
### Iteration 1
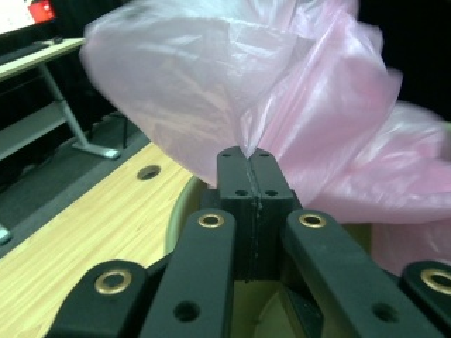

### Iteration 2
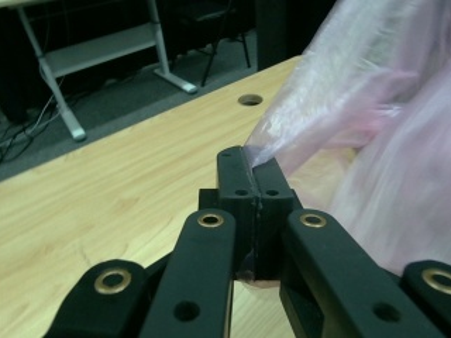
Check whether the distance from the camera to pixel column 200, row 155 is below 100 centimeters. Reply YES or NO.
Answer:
YES
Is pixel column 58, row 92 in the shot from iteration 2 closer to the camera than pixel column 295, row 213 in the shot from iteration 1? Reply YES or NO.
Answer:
NO
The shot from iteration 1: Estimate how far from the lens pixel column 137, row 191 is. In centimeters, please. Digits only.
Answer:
56.1
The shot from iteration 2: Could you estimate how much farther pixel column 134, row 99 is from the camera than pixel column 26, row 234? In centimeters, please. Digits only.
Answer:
162.4
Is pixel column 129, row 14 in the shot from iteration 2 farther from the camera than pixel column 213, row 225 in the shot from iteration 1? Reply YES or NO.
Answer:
YES
